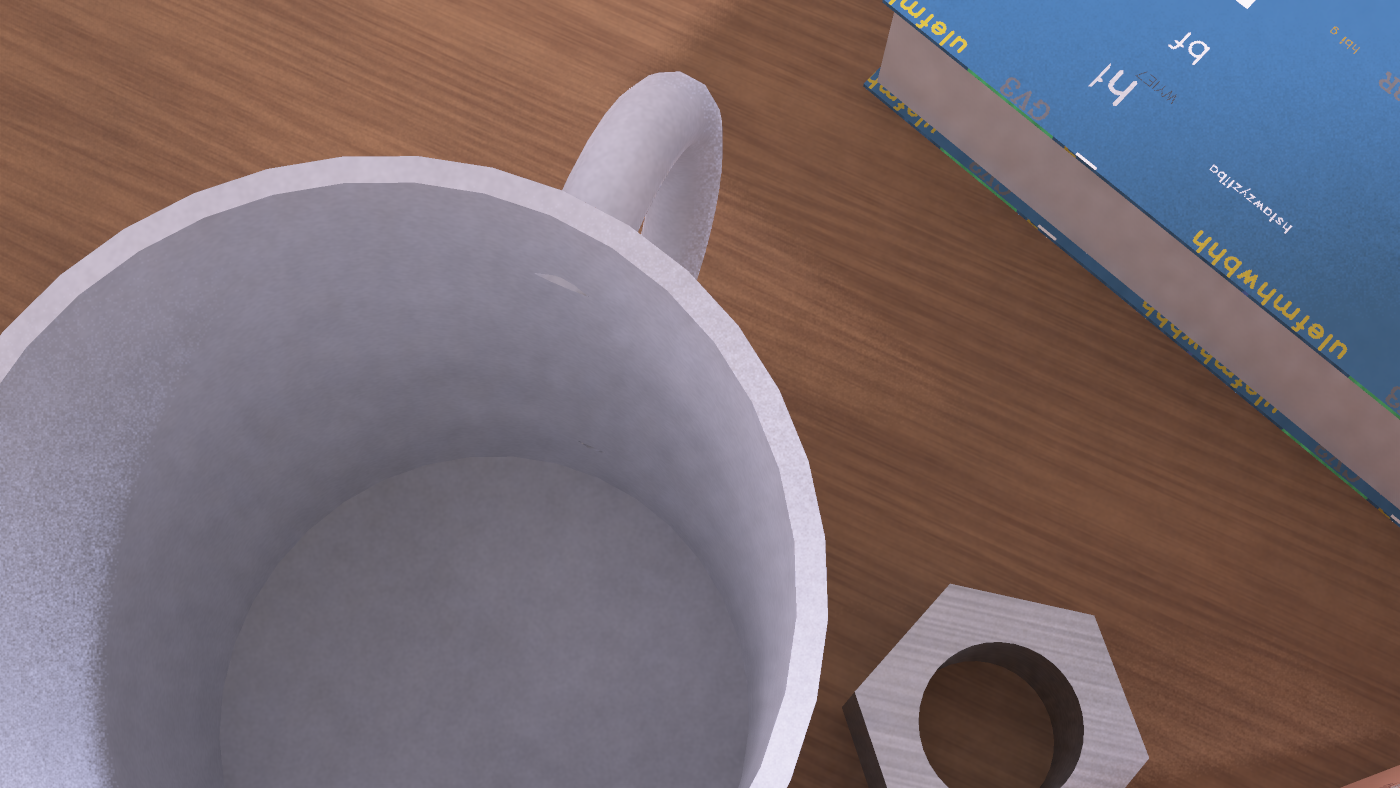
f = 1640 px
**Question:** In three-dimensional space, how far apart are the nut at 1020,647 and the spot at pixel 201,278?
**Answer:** 5.3 inches

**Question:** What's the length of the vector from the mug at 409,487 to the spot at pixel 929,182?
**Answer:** 4.2 inches

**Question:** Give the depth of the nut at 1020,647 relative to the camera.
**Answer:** 9.8 inches

